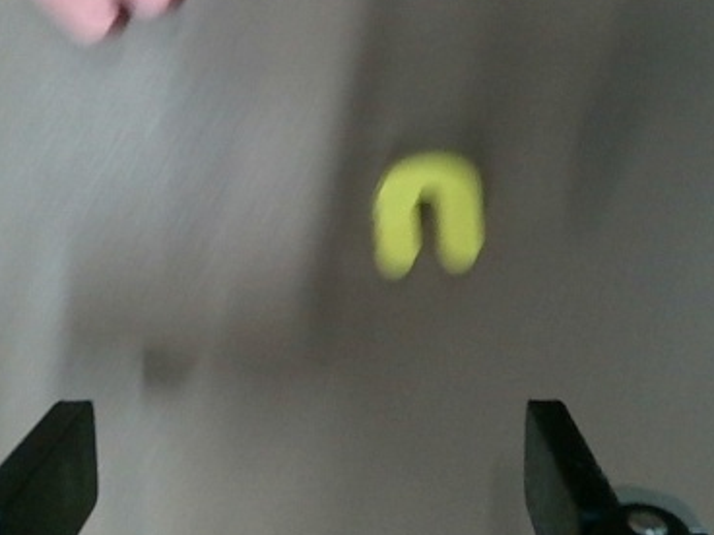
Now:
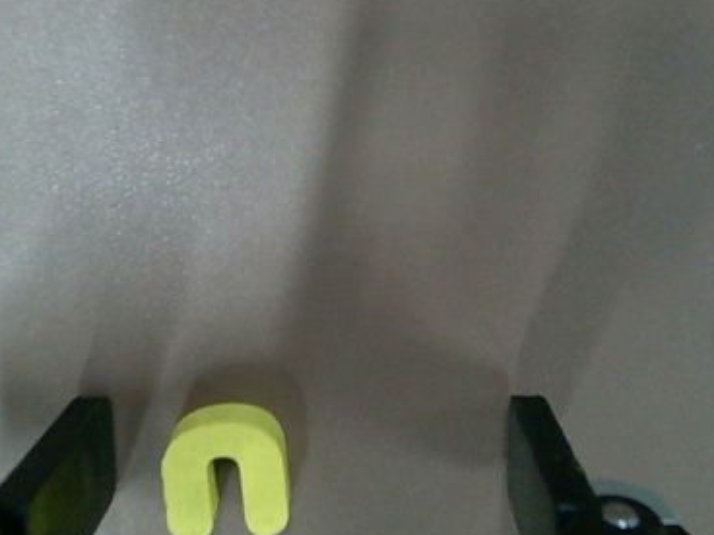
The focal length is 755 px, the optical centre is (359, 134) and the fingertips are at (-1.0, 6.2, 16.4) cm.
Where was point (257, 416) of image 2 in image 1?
[453, 166]
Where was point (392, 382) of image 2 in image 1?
[559, 143]
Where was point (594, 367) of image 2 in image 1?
out of view
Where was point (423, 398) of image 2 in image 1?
[582, 158]
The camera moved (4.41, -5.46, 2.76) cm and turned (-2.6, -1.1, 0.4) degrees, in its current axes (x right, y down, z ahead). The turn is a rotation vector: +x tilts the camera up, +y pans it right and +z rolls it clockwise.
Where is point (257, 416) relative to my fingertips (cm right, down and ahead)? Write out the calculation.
Match in image 1: (453, 166)
Lens distortion: small
Without the rotation = (453, 166) rotated by (2.6, 1.1, -0.4) degrees = (468, 131)
Disparity in y = 131 - 416 = -285 px
Pixels from centre = 131 - 134 = -3 px
Depth = (focal length * move down - pixels from centre * move ahead) / disparity = (755 * (-5.46) - (-3) * 2.76) / (-285) = (-4122.3 - (-8.28)) / (-285) = -4114.02 / (-285) = 14.4 cm
Right of the camera = (x - centre x) * depth / focal length = (257 - 359) * 14.4 / 755 = -1.9 cm
Down from the camera = (y - centre y) * depth / focal length = (416 - 134) * 14.4 / 755 = 5.4 cm
From the fingertips = (right, down, depth) - fingertips = (-1.9, 5.4, 14.4) - (-1.0, 6.2, 16.4) = (-0.9, -0.8, -2.0) cm
Would the fingertips close on that exact spot? yes
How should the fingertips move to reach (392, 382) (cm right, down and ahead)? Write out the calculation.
Match in image 1: (559, 143)
Lens distortion: small
Without the rotation = (559, 143) rotated by (2.6, 1.1, -0.4) degrees = (575, 107)
Disparity in y = 107 - 382 = -275 px
Pixels from centre = 107 - 134 = -27 px
Depth = (focal length * move down - pixels from centre * move ahead) / disparity = (755 * (-5.46) - (-27) * 2.76) / (-275) = (-4122.3 - (-74.52)) / (-275) = -4047.78 / (-275) = 14.7 cm
Right of the camera = (x - centre x) * depth / focal length = (392 - 359) * 14.7 / 755 = 0.6 cm
Down from the camera = (y - centre y) * depth / focal length = (382 - 134) * 14.7 / 755 = 4.8 cm
From the fingertips = (right, down, depth) - fingertips = (0.6, 4.8, 14.7) - (-1.0, 6.2, 16.4) = (1.6, -1.4, -1.7) cm
Would the fingertips close on that exact spot? maybe
